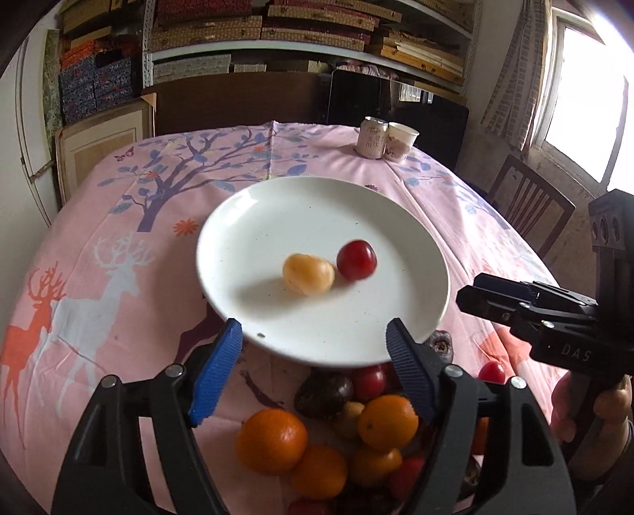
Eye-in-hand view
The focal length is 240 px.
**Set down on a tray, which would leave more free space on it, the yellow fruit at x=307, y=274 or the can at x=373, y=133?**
the yellow fruit

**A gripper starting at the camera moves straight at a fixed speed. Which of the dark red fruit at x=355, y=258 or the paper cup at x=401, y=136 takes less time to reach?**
the dark red fruit

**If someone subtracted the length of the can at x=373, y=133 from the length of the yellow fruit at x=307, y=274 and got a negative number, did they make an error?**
no

